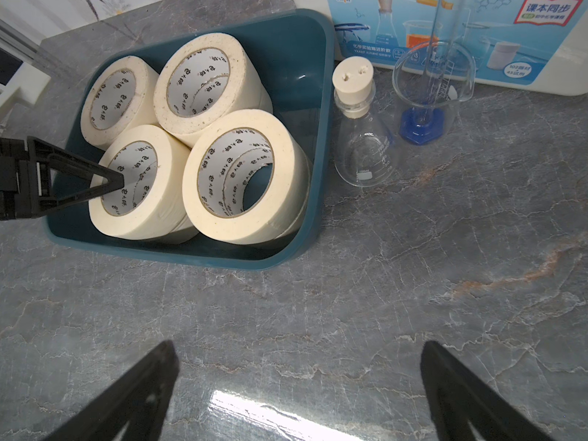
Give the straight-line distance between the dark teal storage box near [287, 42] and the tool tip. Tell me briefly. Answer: Estimated at 296 millimetres.
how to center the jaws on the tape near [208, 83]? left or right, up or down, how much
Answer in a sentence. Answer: Jog 113 millimetres left and 86 millimetres up.
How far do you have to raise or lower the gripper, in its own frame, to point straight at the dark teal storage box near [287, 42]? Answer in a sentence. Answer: Move 125 millimetres up.
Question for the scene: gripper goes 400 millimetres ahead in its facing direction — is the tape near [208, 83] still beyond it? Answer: nope
